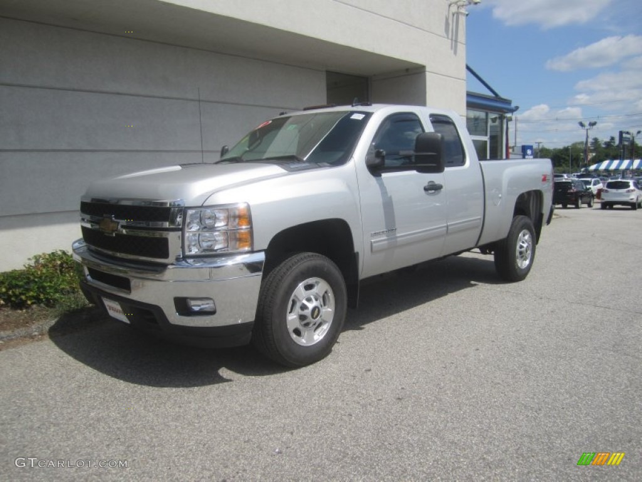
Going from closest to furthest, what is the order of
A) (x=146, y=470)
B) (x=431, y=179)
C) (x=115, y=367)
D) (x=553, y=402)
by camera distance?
(x=146, y=470) → (x=553, y=402) → (x=115, y=367) → (x=431, y=179)

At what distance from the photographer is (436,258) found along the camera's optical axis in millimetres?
5555

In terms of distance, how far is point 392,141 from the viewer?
4.93m

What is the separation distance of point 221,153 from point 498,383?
383cm

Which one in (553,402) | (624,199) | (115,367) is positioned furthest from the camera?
(624,199)

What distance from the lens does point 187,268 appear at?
3406mm

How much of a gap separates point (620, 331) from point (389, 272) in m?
2.27

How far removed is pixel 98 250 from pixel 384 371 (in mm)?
2503

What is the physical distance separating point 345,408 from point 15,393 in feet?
8.02

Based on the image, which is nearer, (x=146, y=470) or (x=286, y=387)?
(x=146, y=470)

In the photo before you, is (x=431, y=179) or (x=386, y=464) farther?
(x=431, y=179)

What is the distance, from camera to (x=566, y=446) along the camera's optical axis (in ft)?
9.67

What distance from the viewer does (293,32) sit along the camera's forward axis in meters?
8.50

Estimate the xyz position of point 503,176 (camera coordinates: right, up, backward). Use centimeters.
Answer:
(226, 79, -629)

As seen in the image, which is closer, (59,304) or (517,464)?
(517,464)

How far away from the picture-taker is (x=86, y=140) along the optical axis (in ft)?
24.3

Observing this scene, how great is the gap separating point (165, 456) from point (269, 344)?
1.11 metres

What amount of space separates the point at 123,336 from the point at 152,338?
341 millimetres

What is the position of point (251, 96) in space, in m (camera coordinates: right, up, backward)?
(-1.30, 2.69, -9.52)

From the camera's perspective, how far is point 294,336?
3.95 meters

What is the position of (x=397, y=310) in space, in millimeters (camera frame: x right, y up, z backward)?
(854, -783, -5699)

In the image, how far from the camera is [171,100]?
8.35m

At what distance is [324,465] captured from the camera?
2.80 m
